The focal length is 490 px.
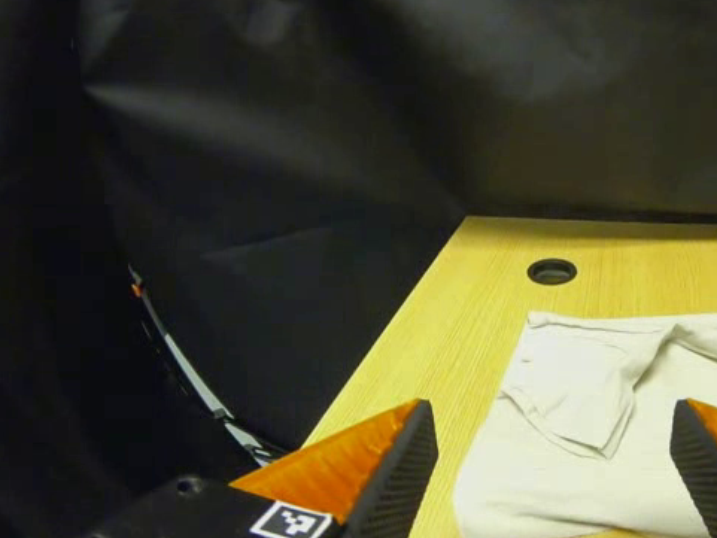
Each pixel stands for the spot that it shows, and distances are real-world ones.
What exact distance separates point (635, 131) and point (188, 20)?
19.45 inches

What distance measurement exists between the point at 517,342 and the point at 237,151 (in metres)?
0.377

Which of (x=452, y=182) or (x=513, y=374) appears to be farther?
(x=452, y=182)

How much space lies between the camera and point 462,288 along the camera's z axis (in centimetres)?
46.4

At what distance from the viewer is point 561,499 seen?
221 mm

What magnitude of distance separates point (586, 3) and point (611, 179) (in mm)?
215

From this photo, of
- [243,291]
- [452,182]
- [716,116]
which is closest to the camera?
[716,116]

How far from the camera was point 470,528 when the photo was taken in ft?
0.745

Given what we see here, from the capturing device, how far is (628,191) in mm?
439

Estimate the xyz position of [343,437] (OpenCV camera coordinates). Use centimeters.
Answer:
(-0.8, 5.5, 13.3)

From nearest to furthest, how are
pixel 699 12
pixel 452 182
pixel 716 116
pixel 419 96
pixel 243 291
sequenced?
1. pixel 699 12
2. pixel 716 116
3. pixel 419 96
4. pixel 452 182
5. pixel 243 291

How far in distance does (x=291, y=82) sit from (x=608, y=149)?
13.58 inches

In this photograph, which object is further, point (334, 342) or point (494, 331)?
point (334, 342)

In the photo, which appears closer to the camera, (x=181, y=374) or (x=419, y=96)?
(x=419, y=96)

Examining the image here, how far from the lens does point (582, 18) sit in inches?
12.79

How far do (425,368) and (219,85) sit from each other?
0.386m

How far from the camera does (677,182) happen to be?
40.2 centimetres

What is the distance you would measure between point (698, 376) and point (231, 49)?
1.798 feet

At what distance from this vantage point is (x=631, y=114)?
1.212 feet

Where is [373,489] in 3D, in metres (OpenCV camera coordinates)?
(-0.002, 0.060, 0.105)

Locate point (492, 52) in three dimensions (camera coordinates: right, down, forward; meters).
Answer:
(0.112, -0.226, 0.384)

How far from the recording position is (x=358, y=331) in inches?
26.04

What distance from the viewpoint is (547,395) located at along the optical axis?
1.001 feet
